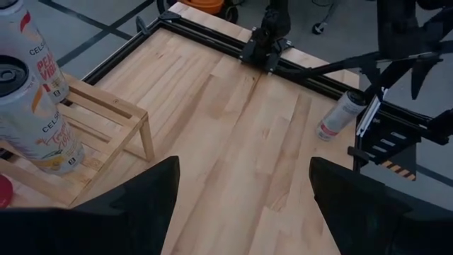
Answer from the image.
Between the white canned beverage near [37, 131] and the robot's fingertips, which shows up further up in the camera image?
The white canned beverage near [37, 131].
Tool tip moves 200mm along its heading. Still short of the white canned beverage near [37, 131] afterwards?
No.
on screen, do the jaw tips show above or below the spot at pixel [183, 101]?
Below.
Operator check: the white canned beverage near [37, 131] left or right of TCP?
Left.
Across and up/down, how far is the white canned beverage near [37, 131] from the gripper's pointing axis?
206mm to the left and 26mm down.
